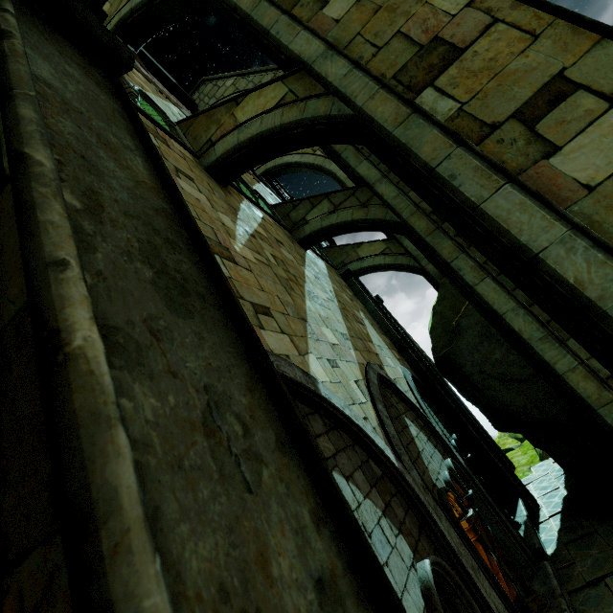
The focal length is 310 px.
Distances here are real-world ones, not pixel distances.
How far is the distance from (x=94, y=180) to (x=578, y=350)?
28.4 ft

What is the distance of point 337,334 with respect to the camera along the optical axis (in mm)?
6348

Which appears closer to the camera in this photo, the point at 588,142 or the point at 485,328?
the point at 588,142

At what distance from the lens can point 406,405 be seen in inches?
285

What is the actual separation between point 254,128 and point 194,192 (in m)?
2.21

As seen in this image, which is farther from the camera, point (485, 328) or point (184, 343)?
point (485, 328)

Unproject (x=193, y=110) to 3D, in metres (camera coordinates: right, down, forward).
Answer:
(-5.25, -9.14, 14.30)

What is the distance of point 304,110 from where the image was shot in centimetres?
577

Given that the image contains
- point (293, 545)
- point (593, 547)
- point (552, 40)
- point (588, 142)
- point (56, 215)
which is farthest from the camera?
point (593, 547)

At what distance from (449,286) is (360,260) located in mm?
4078

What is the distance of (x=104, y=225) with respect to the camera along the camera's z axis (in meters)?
0.81

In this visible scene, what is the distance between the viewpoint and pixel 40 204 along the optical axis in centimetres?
65

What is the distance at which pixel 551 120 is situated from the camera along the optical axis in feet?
12.6

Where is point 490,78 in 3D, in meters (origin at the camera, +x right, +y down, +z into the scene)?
(2.58, -3.19, 4.28)

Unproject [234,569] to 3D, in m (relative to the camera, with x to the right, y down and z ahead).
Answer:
(-0.11, 0.41, 0.48)

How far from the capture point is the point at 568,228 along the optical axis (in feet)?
11.5

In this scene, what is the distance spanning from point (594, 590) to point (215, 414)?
30.7 feet

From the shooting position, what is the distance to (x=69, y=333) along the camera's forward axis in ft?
1.64

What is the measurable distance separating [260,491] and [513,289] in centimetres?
837

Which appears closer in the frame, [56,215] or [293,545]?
[293,545]

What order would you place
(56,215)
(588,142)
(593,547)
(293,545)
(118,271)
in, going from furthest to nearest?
(593,547), (588,142), (118,271), (56,215), (293,545)

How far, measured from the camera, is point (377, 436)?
4105 mm

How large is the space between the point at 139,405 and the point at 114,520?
195mm
